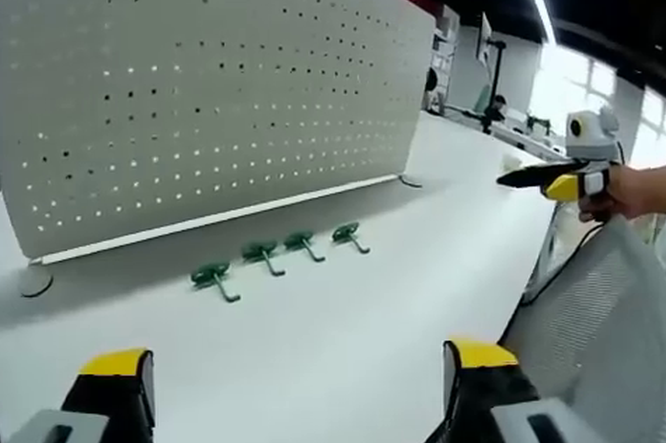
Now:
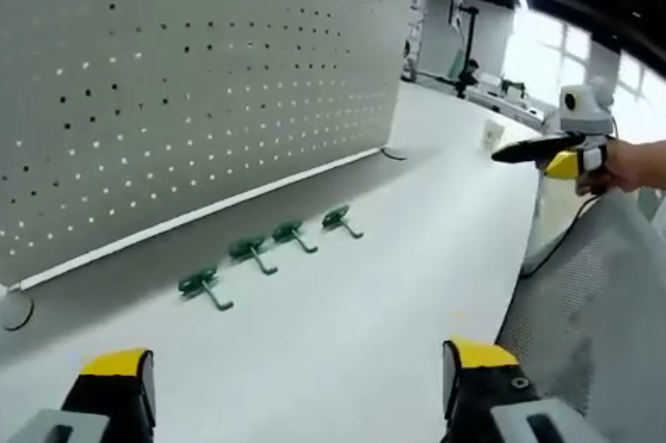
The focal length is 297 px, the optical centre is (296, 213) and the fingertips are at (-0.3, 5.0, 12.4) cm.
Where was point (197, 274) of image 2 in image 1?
[210, 268]
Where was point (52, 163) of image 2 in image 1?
[89, 152]
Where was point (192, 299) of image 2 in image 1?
[203, 289]
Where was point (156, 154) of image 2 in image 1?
[184, 158]
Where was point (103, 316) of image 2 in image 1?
[116, 295]
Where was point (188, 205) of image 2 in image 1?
[209, 208]
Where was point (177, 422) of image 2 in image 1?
[179, 410]
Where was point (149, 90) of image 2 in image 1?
[183, 98]
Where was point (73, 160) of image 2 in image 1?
[109, 153]
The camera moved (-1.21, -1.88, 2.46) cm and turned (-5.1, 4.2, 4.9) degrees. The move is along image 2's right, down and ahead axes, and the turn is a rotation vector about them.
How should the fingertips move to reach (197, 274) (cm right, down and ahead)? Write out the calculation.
In image 1: (210, 268)
Lens distortion: small
Corrected for the turn = (210, 268) rotated by (5.1, -4.2, -4.9) degrees = (191, 250)
Shift in y = 250 − 274 = -24 px
Pixels from centre = 250 − 213 = 37 px
Depth = (focal length × move down − pixels from centre × move ahead) / shift = (297 × (-1.88) − 37 × 2.46) / (-24) = (-558.36 − 91.02) / (-24) = -649.38 / (-24) = 27.1 cm
Right of the camera ≈ -9.5 cm
Down from the camera ≈ 5.9 cm
From the fingertips = (right, down, depth) − fingertips = (-9.5, 5.9, 27.1) − (-0.3, 5.0, 12.4) = (-9.2, 0.9, 14.7) cm
Between the fingers? no
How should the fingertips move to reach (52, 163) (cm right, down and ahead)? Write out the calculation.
In image 1: (89, 152)
Lens distortion: too large to triangulate
Depth by eye ≈ 20.5 cm
Right of the camera ≈ -22.8 cm
Down from the camera ≈ -4.7 cm
From the fingertips = (right, down, depth) − fingertips = (-22.8, -4.7, 20.5) − (-0.3, 5.0, 12.4) = (-22.5, -9.7, 8.1) cm
Between the fingers? no
